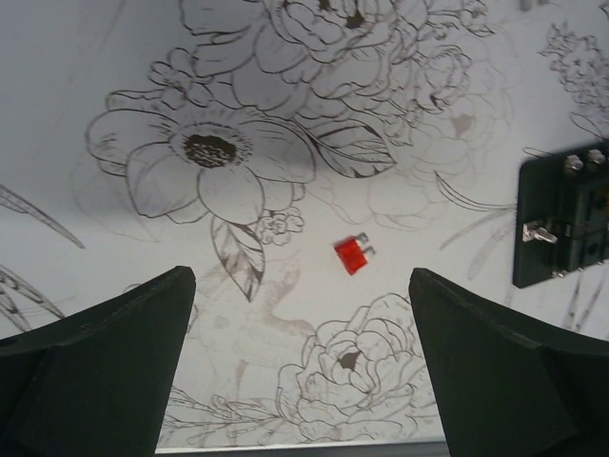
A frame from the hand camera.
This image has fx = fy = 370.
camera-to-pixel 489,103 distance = 195 millimetres
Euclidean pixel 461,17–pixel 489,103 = 46 millimetres
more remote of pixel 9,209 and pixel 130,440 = Pixel 9,209
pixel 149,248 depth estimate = 180 millimetres
